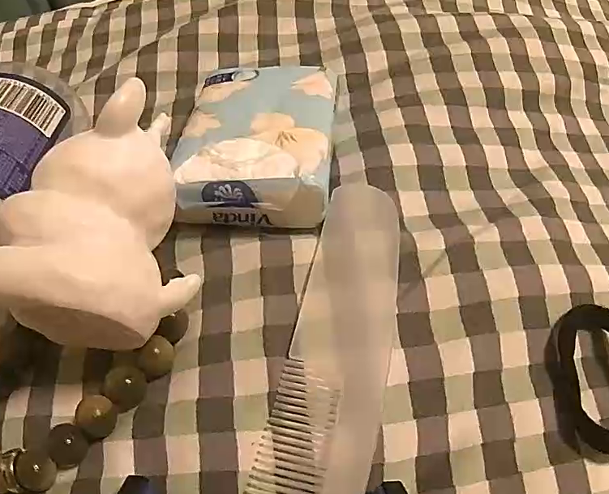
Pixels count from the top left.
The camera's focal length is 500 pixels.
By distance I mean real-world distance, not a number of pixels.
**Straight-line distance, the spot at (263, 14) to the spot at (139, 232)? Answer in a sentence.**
They're about 0.157 m apart.

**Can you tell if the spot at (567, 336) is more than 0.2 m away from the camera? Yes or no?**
no

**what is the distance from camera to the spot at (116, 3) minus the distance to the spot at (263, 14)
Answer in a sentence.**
My estimate is 0.047 m.

